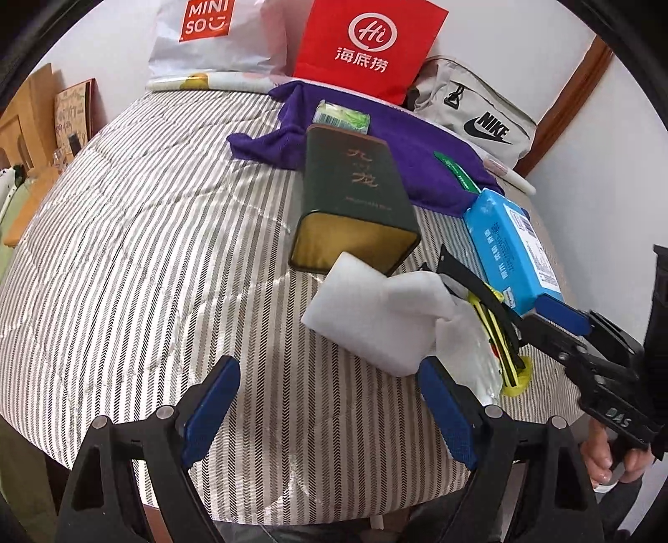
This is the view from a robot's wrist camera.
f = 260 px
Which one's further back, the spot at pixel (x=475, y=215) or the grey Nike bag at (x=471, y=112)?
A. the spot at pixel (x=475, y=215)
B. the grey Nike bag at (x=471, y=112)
B.

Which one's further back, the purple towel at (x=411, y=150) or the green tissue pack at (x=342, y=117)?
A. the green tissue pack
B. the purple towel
B.

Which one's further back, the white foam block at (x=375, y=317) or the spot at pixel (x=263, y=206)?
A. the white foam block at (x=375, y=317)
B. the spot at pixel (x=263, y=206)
B.

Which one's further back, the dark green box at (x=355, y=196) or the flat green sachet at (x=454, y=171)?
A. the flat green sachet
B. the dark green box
A.

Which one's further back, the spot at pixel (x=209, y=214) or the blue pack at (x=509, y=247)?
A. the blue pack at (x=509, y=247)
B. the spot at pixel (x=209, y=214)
A.

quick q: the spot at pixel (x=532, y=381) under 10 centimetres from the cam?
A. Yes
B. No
B.

